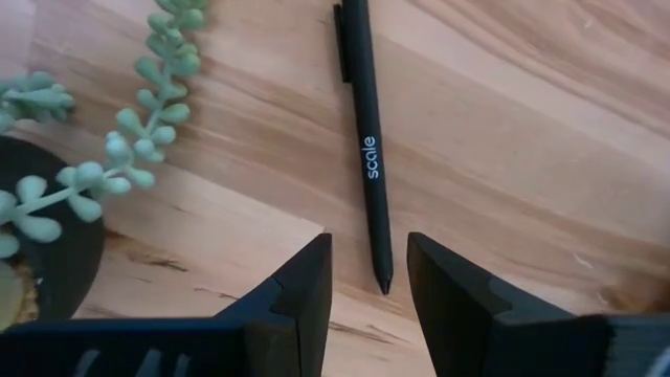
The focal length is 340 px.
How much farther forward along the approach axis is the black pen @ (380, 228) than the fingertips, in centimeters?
Looks like 4.6cm.
